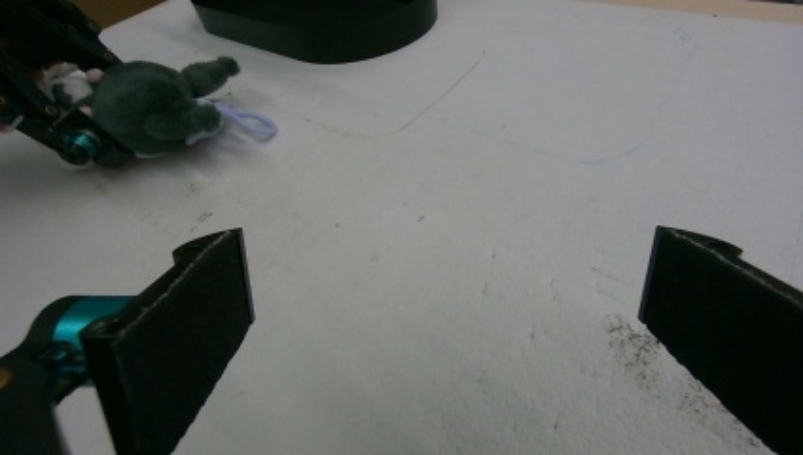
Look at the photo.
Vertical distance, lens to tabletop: 5.9 inches
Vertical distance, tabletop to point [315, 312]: 0.0 inches
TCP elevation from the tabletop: 2.5 inches
